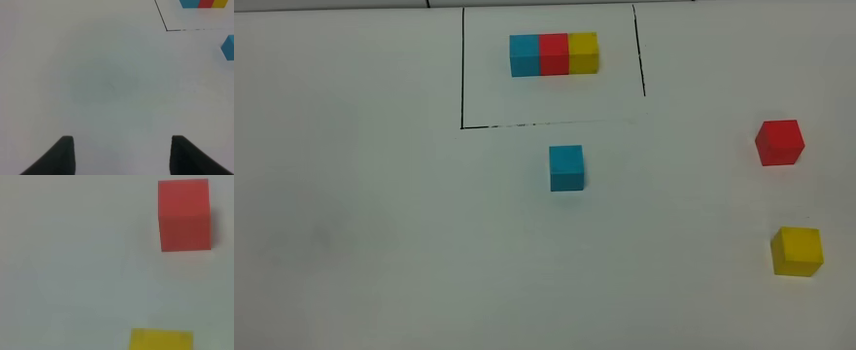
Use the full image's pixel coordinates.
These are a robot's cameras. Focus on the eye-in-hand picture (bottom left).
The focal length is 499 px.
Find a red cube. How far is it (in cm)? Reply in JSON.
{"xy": [185, 215], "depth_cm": 38.7}
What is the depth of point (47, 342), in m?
0.376
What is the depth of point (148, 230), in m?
0.436
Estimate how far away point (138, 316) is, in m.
0.387
